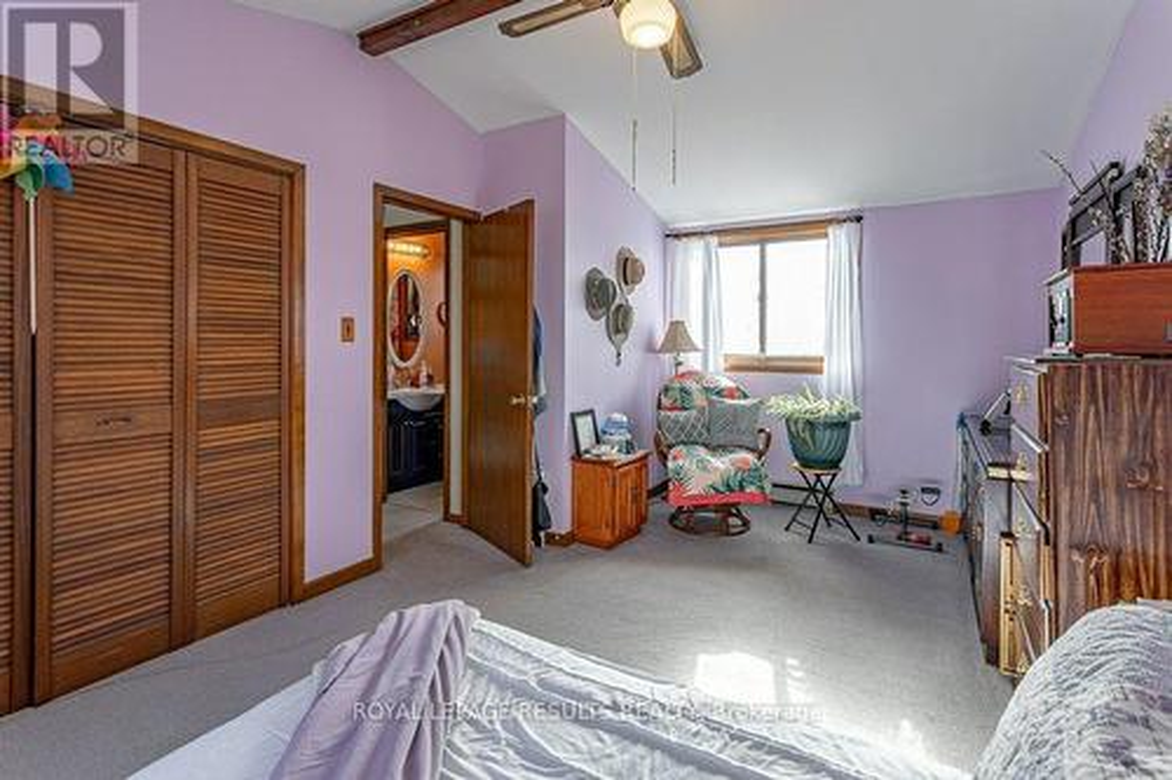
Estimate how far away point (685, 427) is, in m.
4.469
